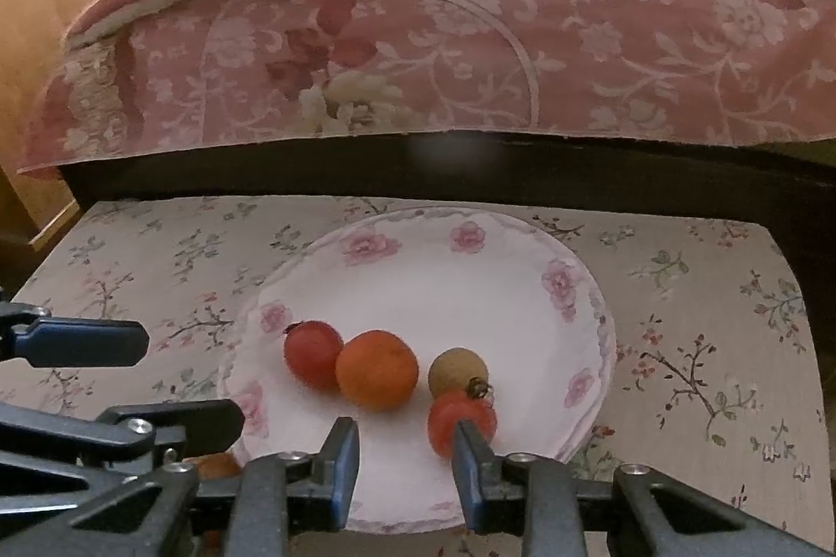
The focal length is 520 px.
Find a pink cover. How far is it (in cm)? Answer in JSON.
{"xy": [544, 37], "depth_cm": 25.5}
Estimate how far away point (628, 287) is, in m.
0.266
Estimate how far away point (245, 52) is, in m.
0.321
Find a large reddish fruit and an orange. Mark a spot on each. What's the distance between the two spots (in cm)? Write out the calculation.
Large reddish fruit: pixel (314, 344), depth ≈ 24.5 cm
Orange: pixel (376, 366), depth ≈ 22.6 cm
Gap across the image ≈ 3.2 cm
Depth gap = 24.5 - 22.6 = 1.9 cm
Distance = √(gap across the image² + depth gap²) = √(3.2² + 1.9²) = 3.7 cm
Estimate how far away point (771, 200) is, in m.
0.256
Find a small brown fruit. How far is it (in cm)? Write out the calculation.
Pixel: (454, 369)
Edge pixels: (427, 377), (484, 362)
Size in the image = √((484 - 427)² + (377 - 362)²) = 59 px
True size ≈ 2.6 cm
Distance = focal length × true size / size in the image = 520 × 2.6 / 59 = 22.9 cm
